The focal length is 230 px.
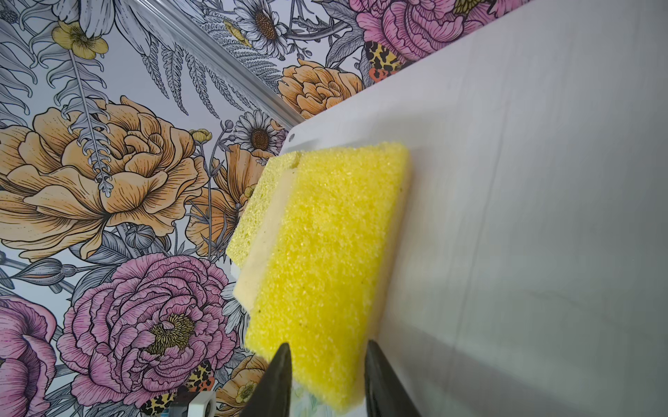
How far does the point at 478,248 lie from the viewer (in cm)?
9.4

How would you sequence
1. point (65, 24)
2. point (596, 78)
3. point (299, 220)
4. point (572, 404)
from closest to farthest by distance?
point (572, 404)
point (596, 78)
point (299, 220)
point (65, 24)

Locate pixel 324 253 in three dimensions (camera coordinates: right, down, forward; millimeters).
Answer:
(-2, 18, 133)

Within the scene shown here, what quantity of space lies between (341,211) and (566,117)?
100 millimetres

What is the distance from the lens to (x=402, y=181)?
0.125 m

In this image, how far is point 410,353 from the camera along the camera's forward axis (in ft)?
0.320

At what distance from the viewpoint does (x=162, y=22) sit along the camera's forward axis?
0.491 meters

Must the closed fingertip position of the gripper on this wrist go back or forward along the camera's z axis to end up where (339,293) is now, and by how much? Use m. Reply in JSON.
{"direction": "forward", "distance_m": 0.023}

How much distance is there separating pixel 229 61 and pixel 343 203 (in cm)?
59.3

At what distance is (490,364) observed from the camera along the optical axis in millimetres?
78

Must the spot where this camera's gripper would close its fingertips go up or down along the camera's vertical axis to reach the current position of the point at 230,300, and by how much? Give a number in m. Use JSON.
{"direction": "down", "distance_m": 0.151}

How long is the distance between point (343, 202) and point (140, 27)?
62.8 centimetres

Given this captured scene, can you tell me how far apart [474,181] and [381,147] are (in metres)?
0.052

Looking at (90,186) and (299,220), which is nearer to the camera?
(299,220)

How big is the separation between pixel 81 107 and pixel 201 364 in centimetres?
59.1

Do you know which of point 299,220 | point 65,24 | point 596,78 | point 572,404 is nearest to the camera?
point 572,404

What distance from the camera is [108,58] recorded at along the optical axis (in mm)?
455

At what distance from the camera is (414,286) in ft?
0.353

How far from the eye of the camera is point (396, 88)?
17.8 cm

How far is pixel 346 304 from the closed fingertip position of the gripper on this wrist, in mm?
25

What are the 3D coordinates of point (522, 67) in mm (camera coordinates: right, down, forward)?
(91, -67, 109)

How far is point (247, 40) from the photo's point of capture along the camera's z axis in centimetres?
49.2

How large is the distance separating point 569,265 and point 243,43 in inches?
24.60

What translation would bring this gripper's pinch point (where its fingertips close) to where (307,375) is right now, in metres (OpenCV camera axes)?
(-0.009, 0.020, 0.019)

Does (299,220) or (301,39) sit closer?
(299,220)

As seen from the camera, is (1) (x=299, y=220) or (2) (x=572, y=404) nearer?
(2) (x=572, y=404)

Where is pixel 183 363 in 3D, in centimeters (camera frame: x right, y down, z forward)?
(-36.0, 33.2, 58.4)
